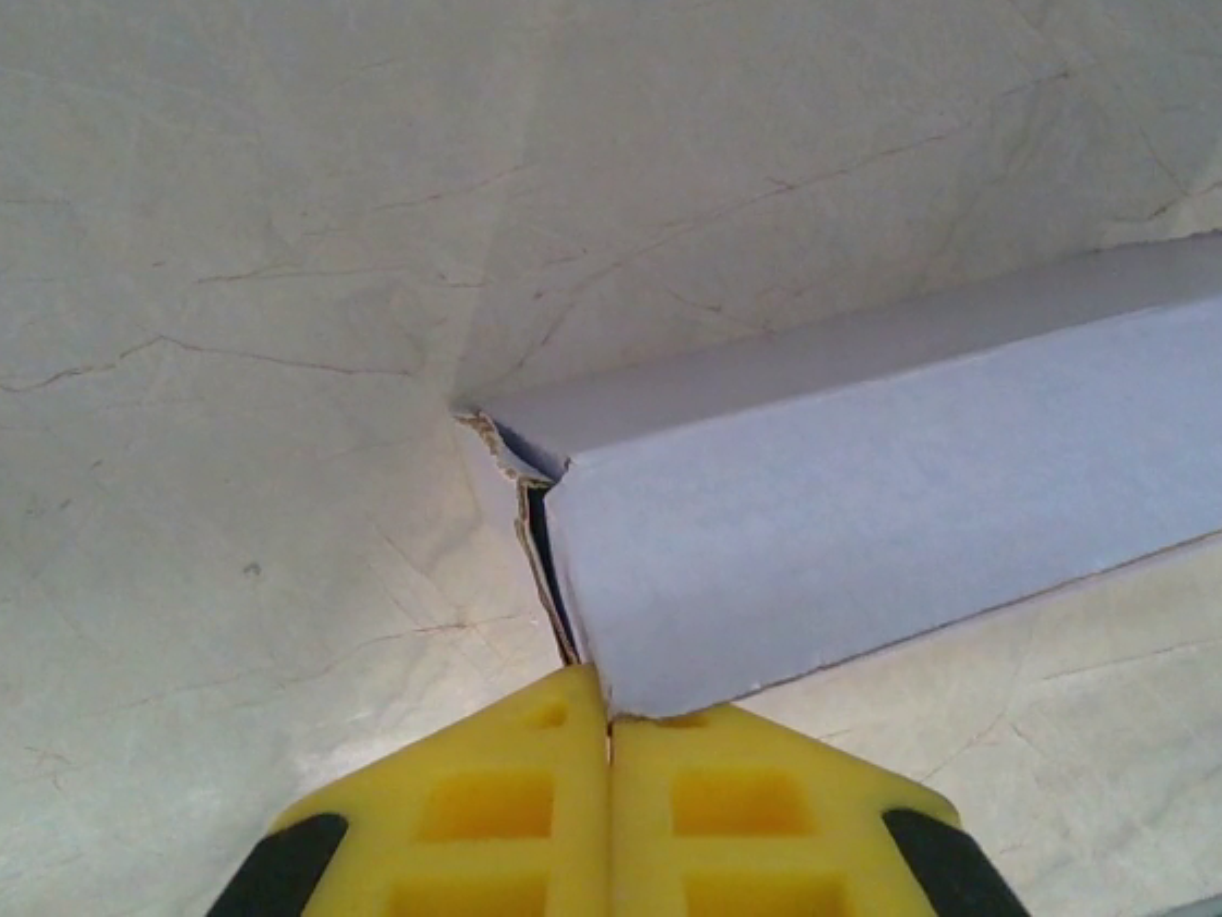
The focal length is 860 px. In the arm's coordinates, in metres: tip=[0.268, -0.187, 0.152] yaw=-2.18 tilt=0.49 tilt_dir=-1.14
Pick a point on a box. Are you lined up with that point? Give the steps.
Box: at (743, 515)
Where the gripper would land: (474, 514)
Gap right in the image ≈ 0.014 m
Gap up in the image ≈ 0.022 m
Image right, in the arm's axes = (cos(yaw), sin(yaw)) = (cos(-2.18), sin(-2.18)) = (-0.572, -0.820)
Image up, in the arm's axes = (-sin(yaw), cos(yaw)) = (0.820, -0.572)
Move = gap right · image right + gap up · image up = 0.014 · (-0.572, -0.820) + 0.022 · (0.820, -0.572) = (0.010, -0.024) m
Goal = tip + move = (0.268, -0.187) + (0.010, -0.024) = (0.278, -0.211) m
Length of the move = √(0.010² + (-0.024)²) = 0.026 m
Lined up (within 0.02 m)? 0.026 ≥ 0.02, so no
